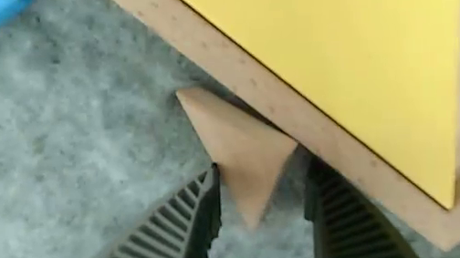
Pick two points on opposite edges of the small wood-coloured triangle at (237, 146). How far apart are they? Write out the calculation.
Real span: about 2.1 cm
Opposite edges: (212, 160), (273, 128)
Span in the image = sqrt((273 - 212)^2 + (160 - 128)^2) = 69 px
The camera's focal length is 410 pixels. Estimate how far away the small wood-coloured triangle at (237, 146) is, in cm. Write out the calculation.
Depth = focal length * real span / span in the image = 410 * 2.1 / 69 = 12.5 cm
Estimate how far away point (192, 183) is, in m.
0.112
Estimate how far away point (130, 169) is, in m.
0.126
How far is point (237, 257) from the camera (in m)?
0.135
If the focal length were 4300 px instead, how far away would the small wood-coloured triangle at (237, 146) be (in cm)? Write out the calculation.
Depth = focal length * real span / span in the image = 4300 * 2.1 / 69 = 130.9 cm
